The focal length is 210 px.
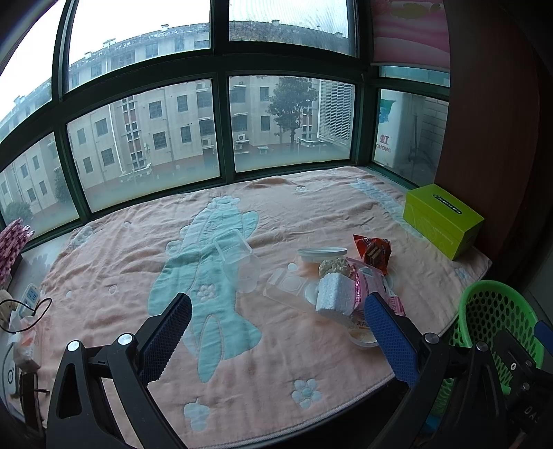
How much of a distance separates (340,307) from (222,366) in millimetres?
179

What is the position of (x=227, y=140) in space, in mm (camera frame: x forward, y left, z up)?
(679, 169, 330)

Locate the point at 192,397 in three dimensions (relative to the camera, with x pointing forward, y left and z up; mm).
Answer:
(205, 110, -214)

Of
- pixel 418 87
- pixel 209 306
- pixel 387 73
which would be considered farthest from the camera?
pixel 387 73

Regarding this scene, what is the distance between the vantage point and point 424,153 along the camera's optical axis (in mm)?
1001

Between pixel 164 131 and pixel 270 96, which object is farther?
pixel 270 96

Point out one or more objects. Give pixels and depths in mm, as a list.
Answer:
- white foam block [334, 295]: 259 mm

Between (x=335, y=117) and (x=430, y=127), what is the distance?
729 mm

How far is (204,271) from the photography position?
400 millimetres

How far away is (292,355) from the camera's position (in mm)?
262

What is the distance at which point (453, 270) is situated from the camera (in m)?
0.354

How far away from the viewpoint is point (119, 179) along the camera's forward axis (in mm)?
610

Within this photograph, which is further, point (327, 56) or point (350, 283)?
point (327, 56)

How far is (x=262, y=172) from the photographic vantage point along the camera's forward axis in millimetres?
808

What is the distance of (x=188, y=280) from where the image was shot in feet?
1.252

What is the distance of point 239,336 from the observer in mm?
288

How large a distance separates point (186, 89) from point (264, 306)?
2.281ft

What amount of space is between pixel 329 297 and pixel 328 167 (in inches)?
29.49
